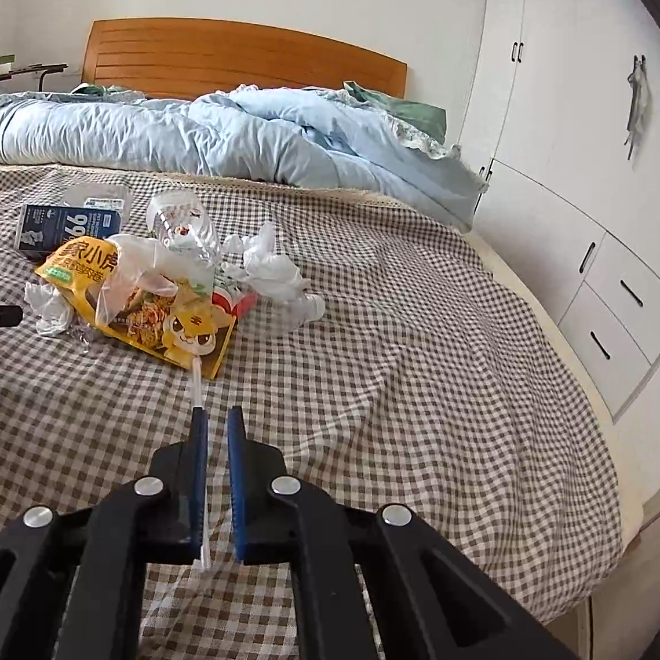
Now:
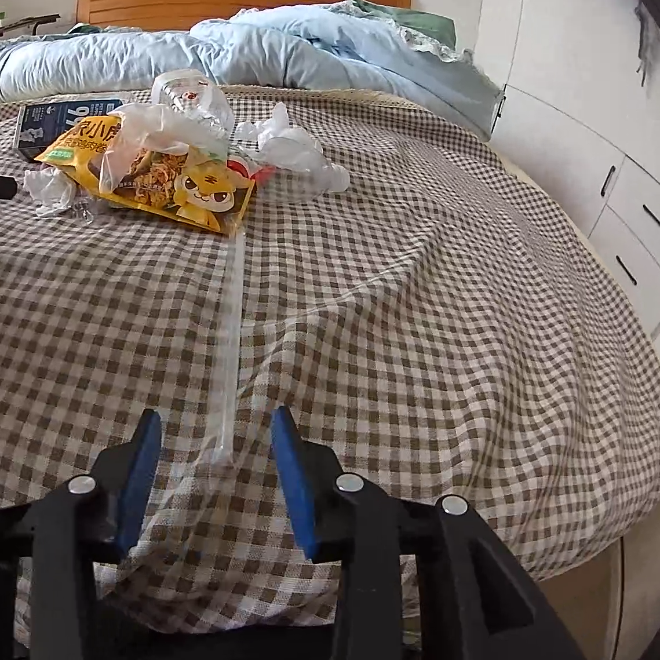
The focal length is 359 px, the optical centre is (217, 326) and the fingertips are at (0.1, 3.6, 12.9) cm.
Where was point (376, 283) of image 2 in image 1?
[332, 432]
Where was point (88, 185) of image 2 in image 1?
[85, 314]
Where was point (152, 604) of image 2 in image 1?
out of view
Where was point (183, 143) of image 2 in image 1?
[173, 284]
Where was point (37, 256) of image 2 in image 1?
[42, 391]
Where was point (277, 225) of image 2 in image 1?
[253, 363]
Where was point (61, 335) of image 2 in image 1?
[67, 473]
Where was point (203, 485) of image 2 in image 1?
[180, 602]
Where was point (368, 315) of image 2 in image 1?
[320, 464]
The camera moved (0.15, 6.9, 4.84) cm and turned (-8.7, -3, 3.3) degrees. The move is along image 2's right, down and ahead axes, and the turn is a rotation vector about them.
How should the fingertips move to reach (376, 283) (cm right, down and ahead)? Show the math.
In image 1: (332, 432)
Lens distortion: too large to triangulate
Depth ≈ 23.2 cm
Right of the camera ≈ 11.1 cm
Down from the camera ≈ -3.0 cm
Offset = (right, down, depth) - fingertips = (11.1, -3.0, 23.2) - (0.1, 3.6, 12.9) = (11.0, -6.6, 10.3) cm
Between the fingers? no
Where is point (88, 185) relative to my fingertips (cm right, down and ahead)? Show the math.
In image 1: (85, 314)
Lens distortion: too large to triangulate
Depth ≈ 28.2 cm
Right of the camera ≈ -11.3 cm
Down from the camera ≈ -12.3 cm
Offset = (right, down, depth) - fingertips = (-11.3, -12.3, 28.2) - (0.1, 3.6, 12.9) = (-11.4, -15.9, 15.3) cm
Between the fingers? no
